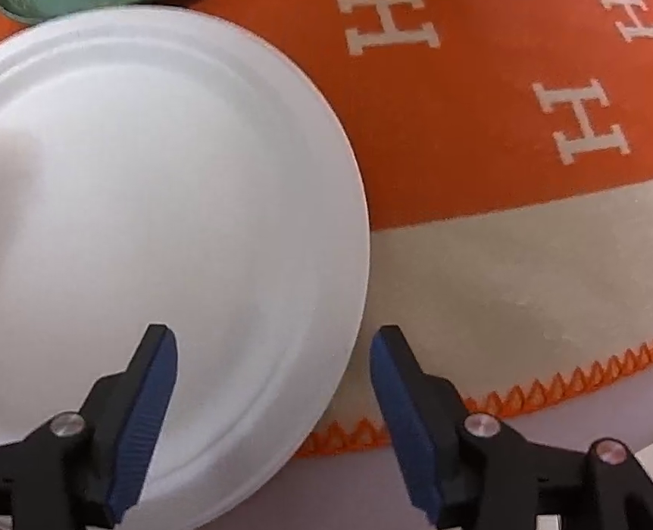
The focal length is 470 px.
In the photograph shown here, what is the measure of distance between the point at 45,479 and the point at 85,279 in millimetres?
115

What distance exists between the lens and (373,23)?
0.203 meters

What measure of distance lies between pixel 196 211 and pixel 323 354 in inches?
2.73

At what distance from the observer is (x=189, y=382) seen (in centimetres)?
15.0

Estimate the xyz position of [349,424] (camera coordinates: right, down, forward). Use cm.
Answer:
(0.9, 5.5, 15.3)

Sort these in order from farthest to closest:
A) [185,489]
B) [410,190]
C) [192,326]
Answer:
[410,190]
[192,326]
[185,489]

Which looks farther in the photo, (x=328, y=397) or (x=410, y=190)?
(x=410, y=190)

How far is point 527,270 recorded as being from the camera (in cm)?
17.0

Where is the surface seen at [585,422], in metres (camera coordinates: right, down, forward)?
(0.102, 0.063, 0.153)

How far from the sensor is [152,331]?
10.8 centimetres

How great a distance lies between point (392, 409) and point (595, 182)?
0.149m

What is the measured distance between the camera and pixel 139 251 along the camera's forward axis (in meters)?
0.161

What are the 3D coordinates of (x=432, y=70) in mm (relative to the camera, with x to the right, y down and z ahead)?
(51, -88, 195)

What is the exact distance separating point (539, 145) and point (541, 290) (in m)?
0.065

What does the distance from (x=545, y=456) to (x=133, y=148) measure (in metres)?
0.172

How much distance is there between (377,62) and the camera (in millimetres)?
196

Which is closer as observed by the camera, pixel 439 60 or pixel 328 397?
pixel 328 397

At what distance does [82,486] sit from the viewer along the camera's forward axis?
0.064 meters

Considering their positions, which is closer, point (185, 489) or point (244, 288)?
point (185, 489)

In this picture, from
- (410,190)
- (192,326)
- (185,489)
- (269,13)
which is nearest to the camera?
(185,489)

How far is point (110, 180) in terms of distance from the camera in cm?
16.6

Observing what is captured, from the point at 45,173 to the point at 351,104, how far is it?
136 millimetres

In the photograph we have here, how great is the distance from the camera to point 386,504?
0.147 m
